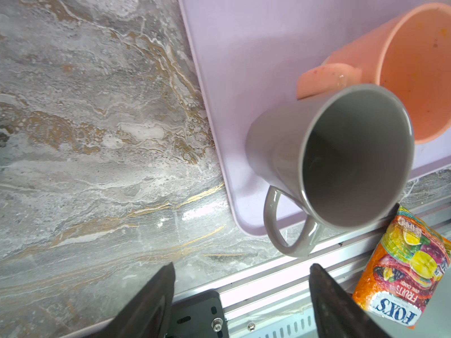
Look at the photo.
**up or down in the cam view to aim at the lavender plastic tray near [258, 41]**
Up

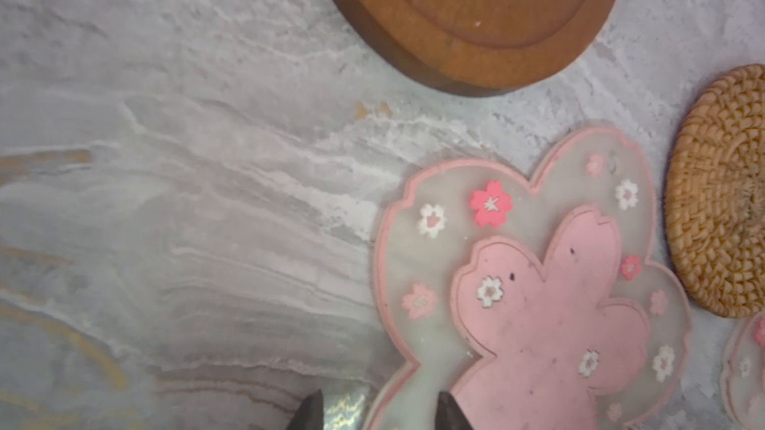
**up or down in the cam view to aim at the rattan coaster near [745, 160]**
Up

